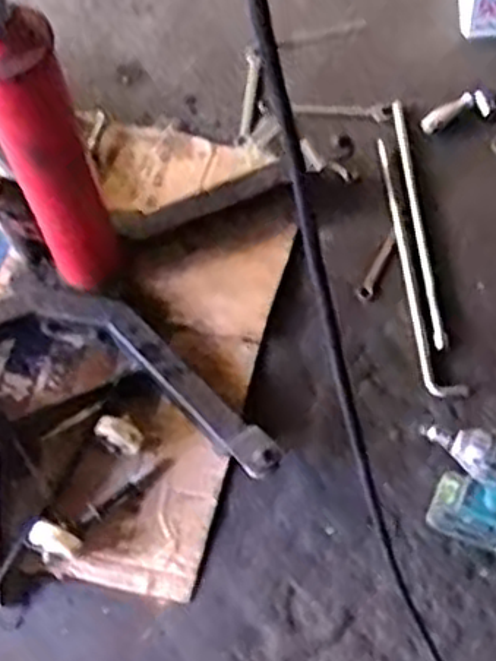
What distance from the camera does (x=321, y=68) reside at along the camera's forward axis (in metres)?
2.00

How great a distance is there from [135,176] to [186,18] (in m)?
0.39

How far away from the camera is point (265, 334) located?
1594mm

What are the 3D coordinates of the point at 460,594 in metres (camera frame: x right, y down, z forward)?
(0.321, 0.399, 1.350)

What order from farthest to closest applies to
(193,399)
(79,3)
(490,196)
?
1. (79,3)
2. (490,196)
3. (193,399)

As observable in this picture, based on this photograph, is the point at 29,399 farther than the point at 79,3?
No

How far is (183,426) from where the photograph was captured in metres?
1.51

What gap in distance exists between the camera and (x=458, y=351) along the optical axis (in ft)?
5.16

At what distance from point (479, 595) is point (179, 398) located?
574 millimetres

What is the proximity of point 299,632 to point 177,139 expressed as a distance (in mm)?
976

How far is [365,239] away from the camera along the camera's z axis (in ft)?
5.50

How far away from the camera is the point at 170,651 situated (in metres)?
1.35

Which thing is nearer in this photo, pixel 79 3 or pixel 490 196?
pixel 490 196

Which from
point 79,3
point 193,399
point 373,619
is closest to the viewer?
point 373,619

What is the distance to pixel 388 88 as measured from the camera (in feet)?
6.40

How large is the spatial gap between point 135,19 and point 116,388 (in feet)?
2.94

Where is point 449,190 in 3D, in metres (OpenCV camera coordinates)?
(0.368, -0.250, 1.712)

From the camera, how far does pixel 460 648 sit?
1316 millimetres

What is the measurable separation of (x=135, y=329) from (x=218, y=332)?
0.15 meters

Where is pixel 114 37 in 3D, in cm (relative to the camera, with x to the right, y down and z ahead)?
(-27.8, -61.0, 206.1)

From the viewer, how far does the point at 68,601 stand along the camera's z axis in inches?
55.16

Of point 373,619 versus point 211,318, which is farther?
point 211,318

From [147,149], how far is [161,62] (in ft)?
0.79
